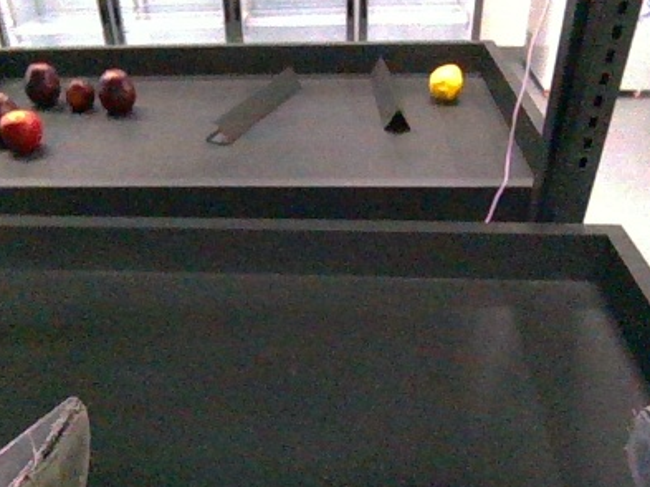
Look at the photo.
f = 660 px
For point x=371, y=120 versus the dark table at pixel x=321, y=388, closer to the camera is the dark table at pixel x=321, y=388.
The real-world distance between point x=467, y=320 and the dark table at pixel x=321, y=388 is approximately 0.21 metres.
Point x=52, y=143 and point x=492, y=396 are 0.94 metres apart.
